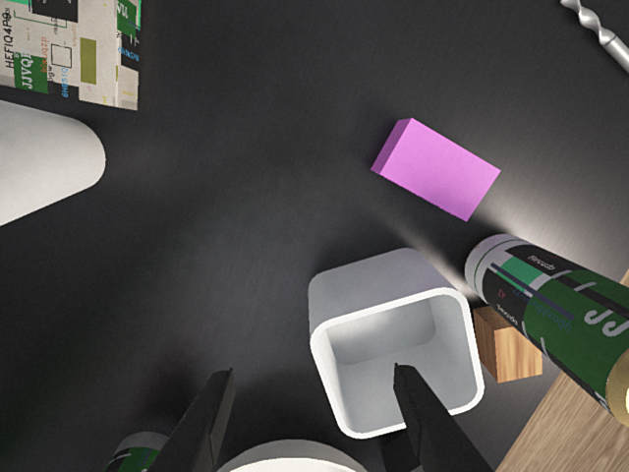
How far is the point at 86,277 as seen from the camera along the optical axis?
0.252 m

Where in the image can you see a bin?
(390, 338)

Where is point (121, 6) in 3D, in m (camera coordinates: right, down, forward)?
(-0.107, -0.127, 0.183)

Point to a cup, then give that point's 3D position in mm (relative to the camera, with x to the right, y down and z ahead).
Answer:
(43, 159), at (-134, -38, 164)

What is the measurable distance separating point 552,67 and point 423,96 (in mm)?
88

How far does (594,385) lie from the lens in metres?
0.144

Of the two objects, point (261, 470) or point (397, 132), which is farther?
point (261, 470)

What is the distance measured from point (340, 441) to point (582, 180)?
0.294 meters

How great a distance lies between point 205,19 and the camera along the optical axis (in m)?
0.207

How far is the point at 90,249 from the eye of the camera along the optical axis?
9.67 inches

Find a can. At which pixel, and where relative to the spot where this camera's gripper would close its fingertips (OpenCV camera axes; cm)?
[559,313], offset (12.2, 0.1, 7.9)

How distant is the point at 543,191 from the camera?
0.246 metres

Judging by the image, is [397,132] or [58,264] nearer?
[397,132]

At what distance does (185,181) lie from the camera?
0.234 m

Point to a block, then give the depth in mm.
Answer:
[434, 168], 209 mm

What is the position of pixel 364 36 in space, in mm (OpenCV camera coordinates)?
(32, -127, 213)

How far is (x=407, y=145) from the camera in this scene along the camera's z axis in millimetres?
204

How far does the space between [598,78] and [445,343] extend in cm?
21.2

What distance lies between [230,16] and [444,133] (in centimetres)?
15.9

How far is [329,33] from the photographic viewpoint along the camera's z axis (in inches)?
8.33

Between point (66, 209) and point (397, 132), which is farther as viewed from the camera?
point (66, 209)
